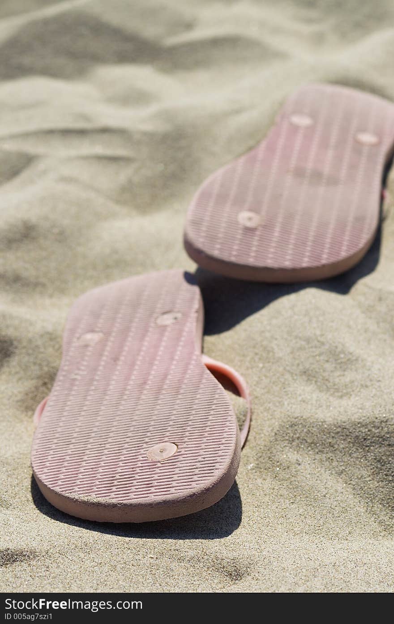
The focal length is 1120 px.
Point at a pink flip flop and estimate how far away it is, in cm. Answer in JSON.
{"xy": [136, 406], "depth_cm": 56.7}
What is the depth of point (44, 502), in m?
0.546
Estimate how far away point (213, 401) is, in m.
0.558
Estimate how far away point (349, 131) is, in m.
0.735
